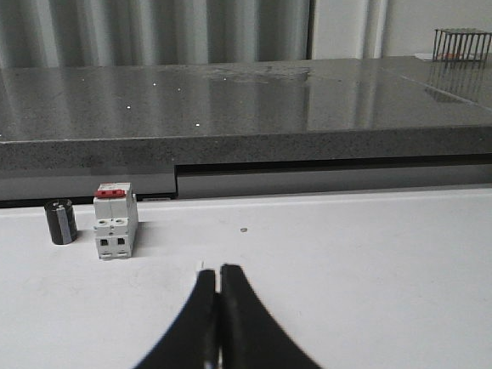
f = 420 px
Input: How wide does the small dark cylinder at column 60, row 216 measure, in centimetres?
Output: Around 2.7 cm
